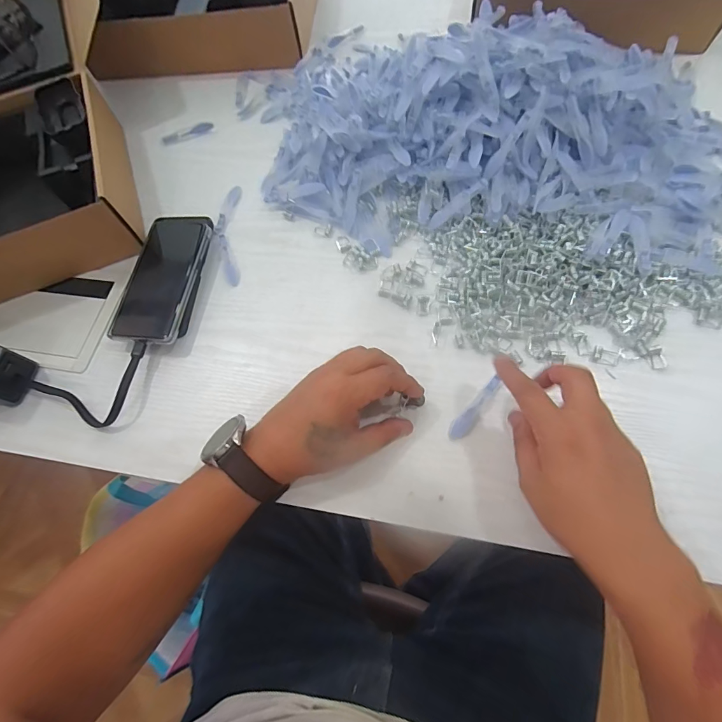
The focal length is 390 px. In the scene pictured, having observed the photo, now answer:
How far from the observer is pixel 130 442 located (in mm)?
395

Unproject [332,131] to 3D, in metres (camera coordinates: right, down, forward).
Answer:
(-0.035, -0.287, 0.493)

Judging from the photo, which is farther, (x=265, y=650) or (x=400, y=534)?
(x=400, y=534)

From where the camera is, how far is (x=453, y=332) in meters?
0.409

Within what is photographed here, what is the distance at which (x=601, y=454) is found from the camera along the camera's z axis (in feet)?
0.883

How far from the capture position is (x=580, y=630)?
0.449 metres

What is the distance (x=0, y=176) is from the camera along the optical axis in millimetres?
520

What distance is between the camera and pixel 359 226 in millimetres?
471

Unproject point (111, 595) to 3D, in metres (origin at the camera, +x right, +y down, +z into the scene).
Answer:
(-0.175, 0.164, 0.276)

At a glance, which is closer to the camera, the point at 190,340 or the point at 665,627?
the point at 665,627

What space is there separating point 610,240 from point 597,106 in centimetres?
16.7

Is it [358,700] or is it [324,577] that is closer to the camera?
[358,700]

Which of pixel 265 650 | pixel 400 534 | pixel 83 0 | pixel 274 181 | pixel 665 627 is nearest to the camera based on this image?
pixel 665 627

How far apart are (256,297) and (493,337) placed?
0.262 meters

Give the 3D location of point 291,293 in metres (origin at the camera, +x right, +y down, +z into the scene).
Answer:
(-0.078, -0.076, 0.443)

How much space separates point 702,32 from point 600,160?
0.863 feet

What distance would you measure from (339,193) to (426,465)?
33.3 cm

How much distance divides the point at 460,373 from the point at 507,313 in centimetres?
8.2

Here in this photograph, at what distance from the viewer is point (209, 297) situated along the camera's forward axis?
0.455 m

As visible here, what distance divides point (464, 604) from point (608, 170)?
0.535 m

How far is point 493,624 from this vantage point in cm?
45.3

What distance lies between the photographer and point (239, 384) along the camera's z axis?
409mm

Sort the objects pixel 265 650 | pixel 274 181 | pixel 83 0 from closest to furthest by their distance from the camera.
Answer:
1. pixel 265 650
2. pixel 274 181
3. pixel 83 0
